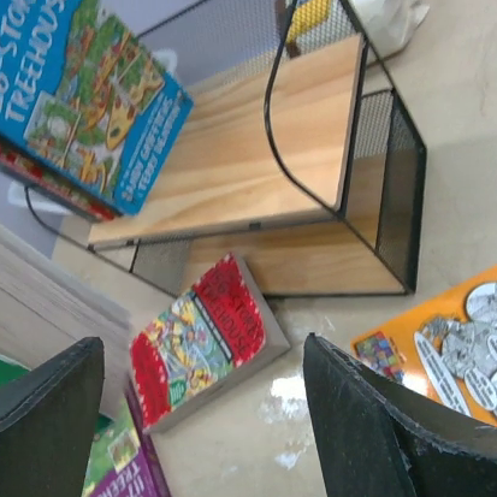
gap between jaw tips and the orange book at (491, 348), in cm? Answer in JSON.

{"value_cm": 30.3}

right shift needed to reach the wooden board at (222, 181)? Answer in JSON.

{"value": true}

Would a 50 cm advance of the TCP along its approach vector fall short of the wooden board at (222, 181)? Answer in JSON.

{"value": false}

